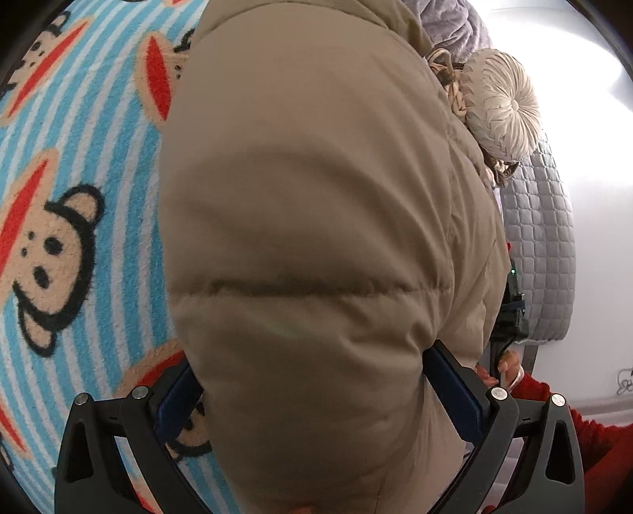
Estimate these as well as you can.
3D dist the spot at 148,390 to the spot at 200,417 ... 59 mm
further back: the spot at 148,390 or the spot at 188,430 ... The spot at 188,430
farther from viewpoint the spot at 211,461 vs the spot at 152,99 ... The spot at 211,461
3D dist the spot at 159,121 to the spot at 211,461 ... 195 mm
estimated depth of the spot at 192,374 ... 82 mm
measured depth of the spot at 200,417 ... 106 mm
